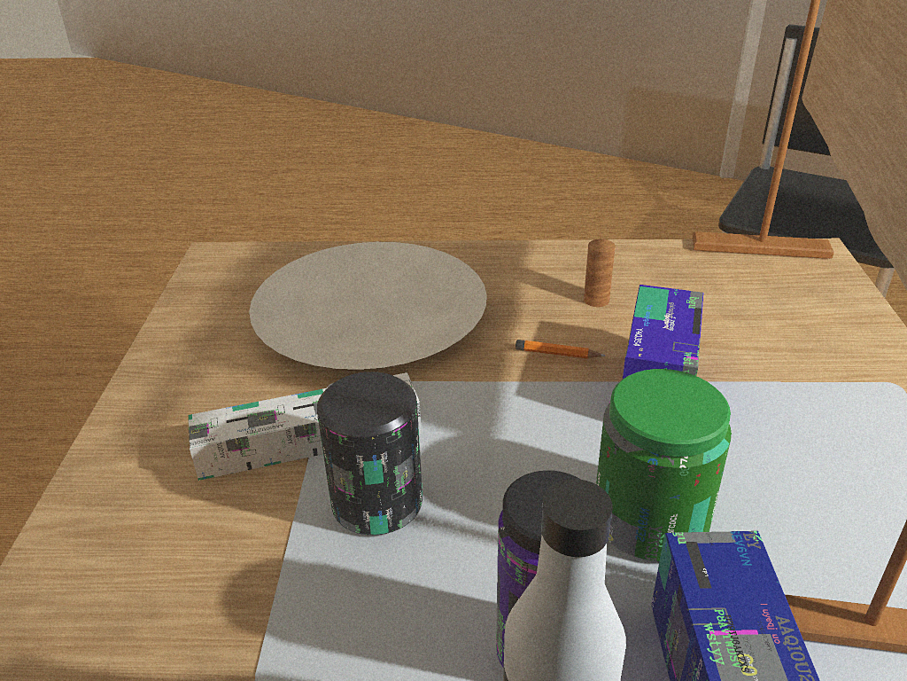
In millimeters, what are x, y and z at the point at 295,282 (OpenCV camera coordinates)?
(-180, -66, 936)

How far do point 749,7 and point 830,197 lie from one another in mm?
1190

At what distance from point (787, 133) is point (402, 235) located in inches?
86.77

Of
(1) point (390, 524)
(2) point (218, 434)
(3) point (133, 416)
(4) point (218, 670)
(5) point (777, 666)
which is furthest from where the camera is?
(3) point (133, 416)

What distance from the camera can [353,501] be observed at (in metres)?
0.618

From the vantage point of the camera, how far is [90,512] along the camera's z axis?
66.9 centimetres

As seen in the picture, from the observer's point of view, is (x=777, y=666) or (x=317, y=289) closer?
(x=777, y=666)

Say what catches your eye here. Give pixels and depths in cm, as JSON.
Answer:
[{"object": "cylinder", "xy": [599, 272], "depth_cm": 88.0}, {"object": "plate", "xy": [368, 305], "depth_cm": 90.7}]

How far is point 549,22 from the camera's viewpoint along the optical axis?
11.286ft

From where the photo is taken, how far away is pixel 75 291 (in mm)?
2757

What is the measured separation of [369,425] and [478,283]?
14.44 inches

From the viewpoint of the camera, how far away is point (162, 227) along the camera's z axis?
123.15 inches

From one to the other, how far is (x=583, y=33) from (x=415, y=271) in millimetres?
2770

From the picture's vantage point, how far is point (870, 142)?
2.005 feet

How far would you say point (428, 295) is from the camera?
92.1cm

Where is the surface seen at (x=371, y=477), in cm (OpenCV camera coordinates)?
(-6.0, 10.0, 60.1)

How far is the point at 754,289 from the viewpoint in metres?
0.929

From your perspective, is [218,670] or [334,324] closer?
[218,670]
